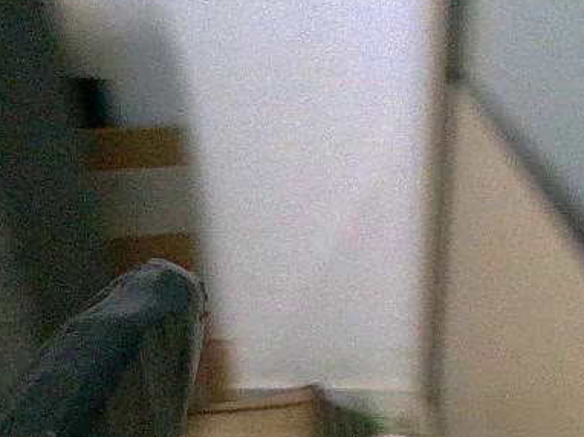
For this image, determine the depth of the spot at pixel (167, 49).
Estimated at 95.1 cm.
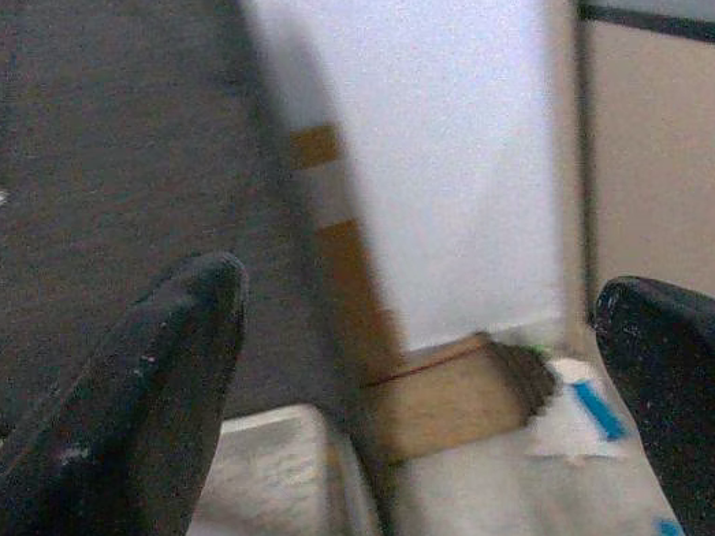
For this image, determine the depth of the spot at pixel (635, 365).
Estimated at 8.8 cm.
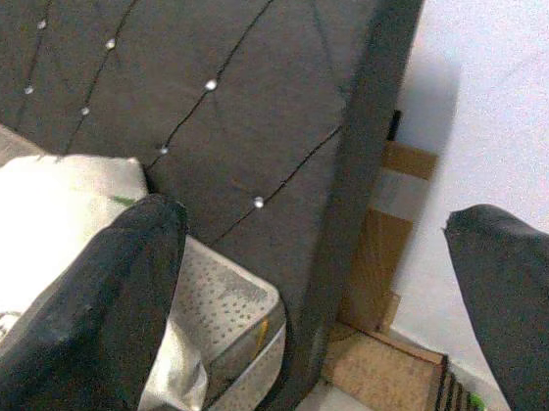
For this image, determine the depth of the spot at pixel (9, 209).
Estimated at 62.2 cm.
